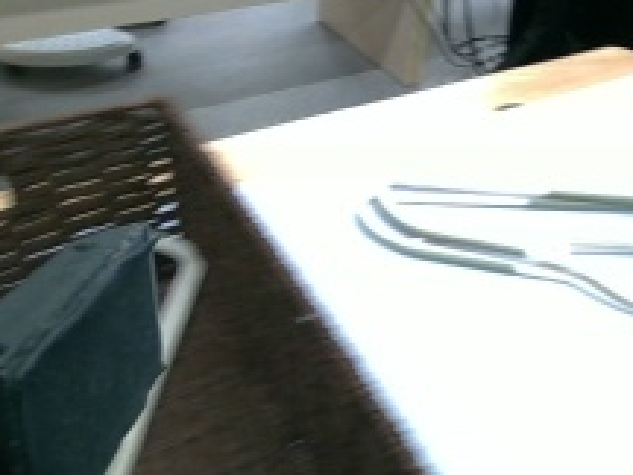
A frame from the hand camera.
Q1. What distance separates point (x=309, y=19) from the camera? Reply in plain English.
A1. From where the picture was taken, point (x=309, y=19) is about 227 cm away.

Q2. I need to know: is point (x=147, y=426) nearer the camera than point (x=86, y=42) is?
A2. Yep

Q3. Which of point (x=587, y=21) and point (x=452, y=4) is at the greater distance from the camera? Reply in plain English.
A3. Of point (x=587, y=21) and point (x=452, y=4), the more remote from the camera is point (x=452, y=4).

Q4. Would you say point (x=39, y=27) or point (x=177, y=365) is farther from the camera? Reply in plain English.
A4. Of point (x=39, y=27) and point (x=177, y=365), the one with the larger depth is point (x=39, y=27).

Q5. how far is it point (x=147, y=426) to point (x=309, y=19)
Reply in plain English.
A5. The direct distance between point (x=147, y=426) and point (x=309, y=19) works out to 213 cm.

